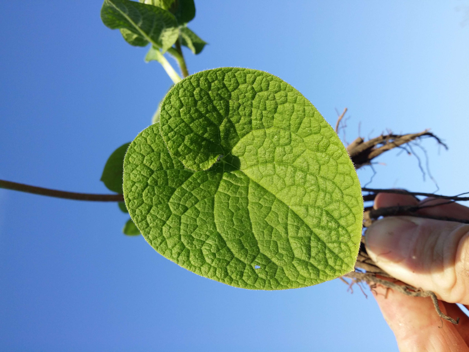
how far away is the large green leaf at <247, 187> from the camera in this shot
(in centimeters) Roughly is fine. 11
distance from the point at <268, 148> to the point at <145, 218> in centimeters? Roughly is fine. 4
For this image, determine the depth of the point at <268, 148>. (in centimeters) Roughly is fine. 11
So how far away from us is the point at <278, 180> in this picture in centimeters? Roughly is fine. 11
If I'm looking through this camera, how far away is the point at <145, 218> in centimeters? Roughly is fine. 11
What's the depth of the point at <170, 238> in this frame in centimeters? Roughly is fine. 11
